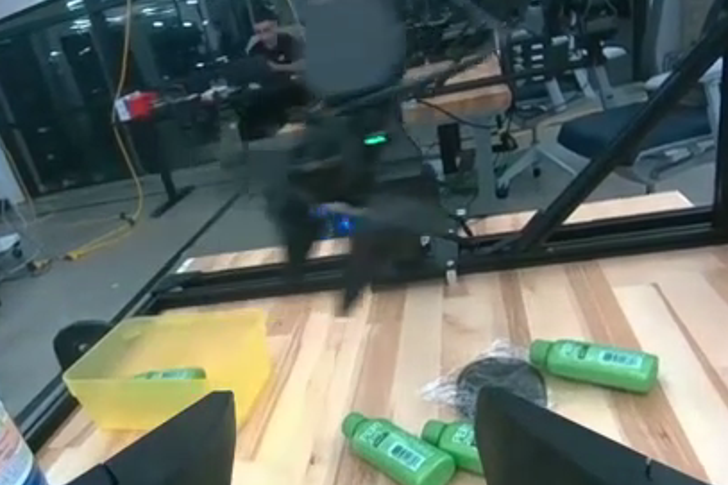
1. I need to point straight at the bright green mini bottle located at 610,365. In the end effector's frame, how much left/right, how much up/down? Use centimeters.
Right: 23.2 centimeters, then down: 14.9 centimeters.
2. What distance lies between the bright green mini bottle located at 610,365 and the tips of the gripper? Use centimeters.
42.7 centimeters.
